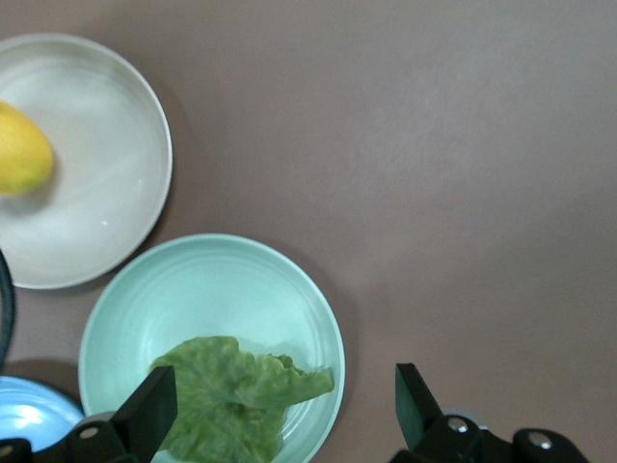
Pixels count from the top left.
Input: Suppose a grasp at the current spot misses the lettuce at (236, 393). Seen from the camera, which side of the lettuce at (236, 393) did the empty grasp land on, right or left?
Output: Right
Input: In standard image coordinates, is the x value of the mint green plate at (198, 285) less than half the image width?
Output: Yes
